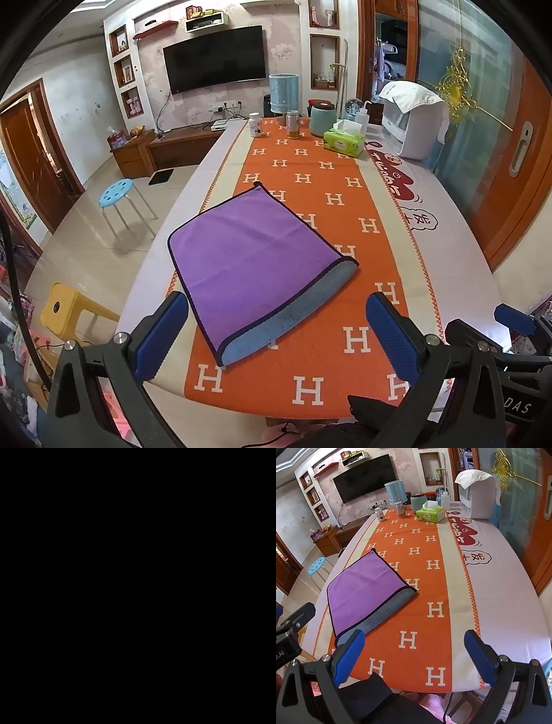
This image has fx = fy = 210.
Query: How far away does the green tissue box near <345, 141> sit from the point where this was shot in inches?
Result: About 25.7 inches.
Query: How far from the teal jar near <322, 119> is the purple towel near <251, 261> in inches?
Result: About 25.4 inches apart.
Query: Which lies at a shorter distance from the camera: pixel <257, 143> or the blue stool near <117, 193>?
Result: Pixel <257, 143>.
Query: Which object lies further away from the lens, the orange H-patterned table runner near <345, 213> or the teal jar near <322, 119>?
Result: The more distant is the teal jar.
